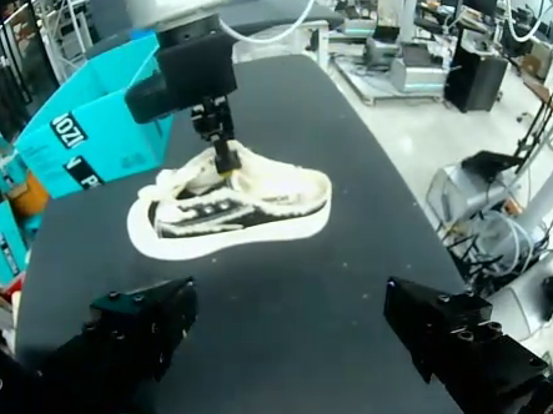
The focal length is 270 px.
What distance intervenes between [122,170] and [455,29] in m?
2.433

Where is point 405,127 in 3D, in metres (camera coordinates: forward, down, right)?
(1.583, -0.531, 0.870)

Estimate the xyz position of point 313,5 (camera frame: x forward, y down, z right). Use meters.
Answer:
(1.304, -1.273, 0.223)

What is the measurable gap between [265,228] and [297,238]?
4.8 cm

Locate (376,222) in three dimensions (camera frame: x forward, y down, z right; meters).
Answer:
(0.322, 0.021, 0.128)

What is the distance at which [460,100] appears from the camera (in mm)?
1631

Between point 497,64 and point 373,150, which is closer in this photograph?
point 373,150

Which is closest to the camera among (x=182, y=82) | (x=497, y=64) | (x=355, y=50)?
(x=182, y=82)

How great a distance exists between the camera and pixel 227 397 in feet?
0.699

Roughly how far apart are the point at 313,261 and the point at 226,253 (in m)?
0.105

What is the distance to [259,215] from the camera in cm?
26.7

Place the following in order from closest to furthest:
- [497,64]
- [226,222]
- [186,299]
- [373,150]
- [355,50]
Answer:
1. [186,299]
2. [226,222]
3. [373,150]
4. [497,64]
5. [355,50]

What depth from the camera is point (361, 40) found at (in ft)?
8.513

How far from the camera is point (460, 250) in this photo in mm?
885

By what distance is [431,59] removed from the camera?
1554 mm

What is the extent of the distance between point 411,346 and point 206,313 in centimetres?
24.3

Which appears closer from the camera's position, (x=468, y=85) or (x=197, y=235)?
(x=197, y=235)

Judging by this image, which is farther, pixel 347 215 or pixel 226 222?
pixel 347 215

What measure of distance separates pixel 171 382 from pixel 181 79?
30.3cm

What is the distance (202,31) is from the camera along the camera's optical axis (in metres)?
0.186

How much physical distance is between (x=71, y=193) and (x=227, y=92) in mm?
423

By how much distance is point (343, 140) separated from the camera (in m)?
0.427

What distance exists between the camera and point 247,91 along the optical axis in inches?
22.03
